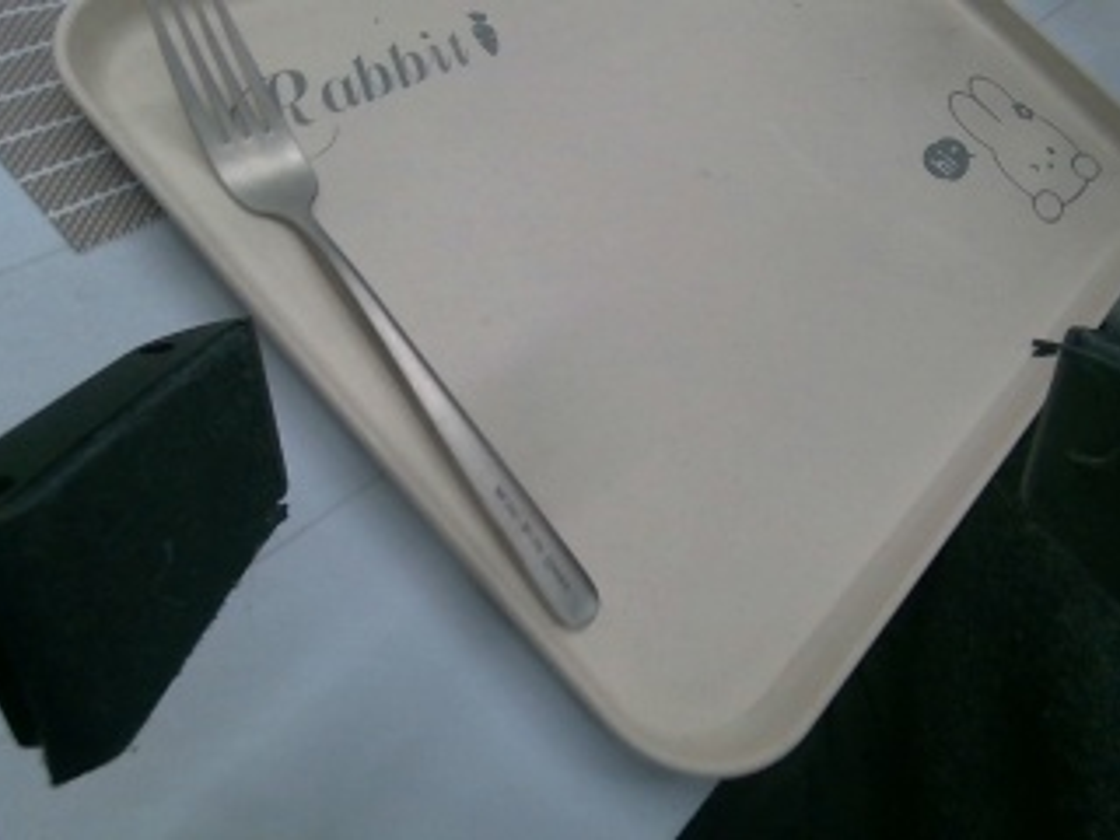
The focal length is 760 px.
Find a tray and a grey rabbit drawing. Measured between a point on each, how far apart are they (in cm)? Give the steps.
Tray: pixel (722, 222), depth ≈ 25.4 cm
Grey rabbit drawing: pixel (1048, 166), depth ≈ 33.4 cm
Offset across the image ≈ 16.4 cm
Depth offset = 33.4 - 25.4 = 8.0 cm
Distance = √(offset across the image² + depth offset²) = √(16.4² + 8.0²) = 18.2 cm
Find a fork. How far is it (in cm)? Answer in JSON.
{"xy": [264, 169], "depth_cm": 20.6}
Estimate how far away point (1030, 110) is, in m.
0.350
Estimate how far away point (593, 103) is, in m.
0.259
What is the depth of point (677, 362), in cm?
22.2
